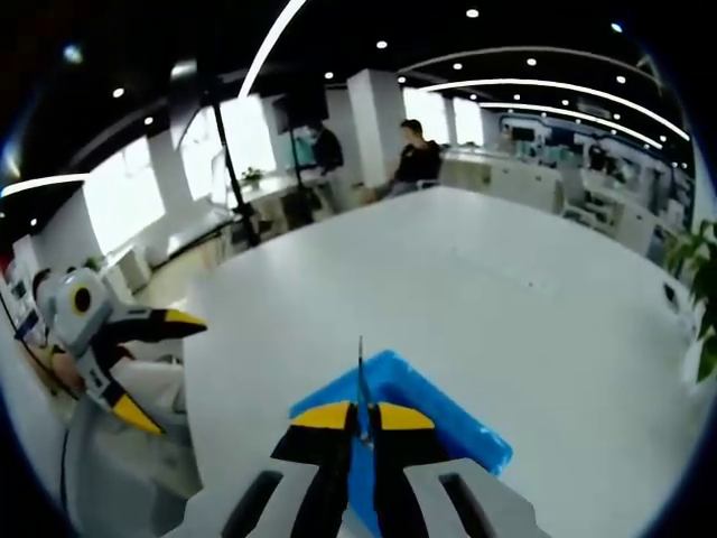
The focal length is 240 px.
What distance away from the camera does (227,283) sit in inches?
21.50

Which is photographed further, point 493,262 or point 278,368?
point 493,262

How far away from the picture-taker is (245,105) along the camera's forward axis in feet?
8.968

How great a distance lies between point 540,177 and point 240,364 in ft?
8.808

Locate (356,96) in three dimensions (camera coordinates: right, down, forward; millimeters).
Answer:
(-74, -3155, 3001)

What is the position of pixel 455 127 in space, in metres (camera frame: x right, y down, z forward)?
(2.301, -3.913, 4.498)

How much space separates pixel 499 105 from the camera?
13.406ft

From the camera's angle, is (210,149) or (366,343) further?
(210,149)

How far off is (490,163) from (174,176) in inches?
178.36

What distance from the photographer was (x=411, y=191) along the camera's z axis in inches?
75.55

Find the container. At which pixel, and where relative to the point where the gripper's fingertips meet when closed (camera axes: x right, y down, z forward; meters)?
(454, 430), offset (0.084, 0.074, 0.057)

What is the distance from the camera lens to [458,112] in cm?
434.3

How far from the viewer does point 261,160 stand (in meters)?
3.364

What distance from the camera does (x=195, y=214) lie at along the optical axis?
3124 millimetres

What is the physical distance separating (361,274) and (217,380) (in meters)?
0.334

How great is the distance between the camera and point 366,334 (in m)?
0.342

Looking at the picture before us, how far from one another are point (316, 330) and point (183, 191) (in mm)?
4097

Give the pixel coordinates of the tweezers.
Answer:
[361,376]

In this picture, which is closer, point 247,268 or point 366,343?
point 366,343
